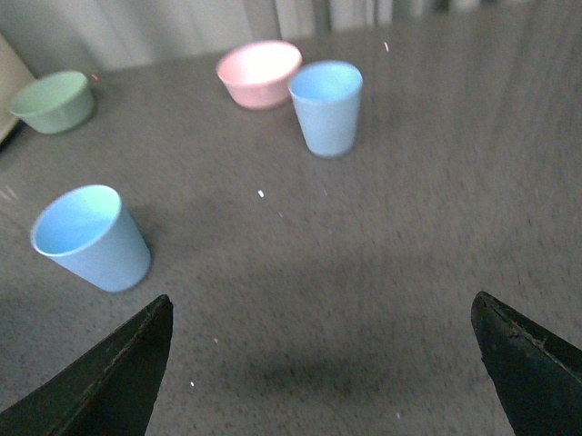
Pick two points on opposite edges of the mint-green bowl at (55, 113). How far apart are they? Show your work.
Physical span ≈ 10.4 cm
Edge pixels: (20, 117), (89, 90)
Apparent span = √((89 - 20)² + (117 - 90)²) = 74 px
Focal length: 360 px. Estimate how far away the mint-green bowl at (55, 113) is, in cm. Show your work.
Depth = focal length · physical span / apparent span = 360 · 10.4 / 74 = 50.6 cm
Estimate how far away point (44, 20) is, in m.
0.613
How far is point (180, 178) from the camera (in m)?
0.435
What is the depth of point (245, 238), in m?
0.359
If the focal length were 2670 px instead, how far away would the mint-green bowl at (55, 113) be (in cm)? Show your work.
Depth = focal length · physical span / apparent span = 2670 · 10.4 / 74 = 375.2 cm
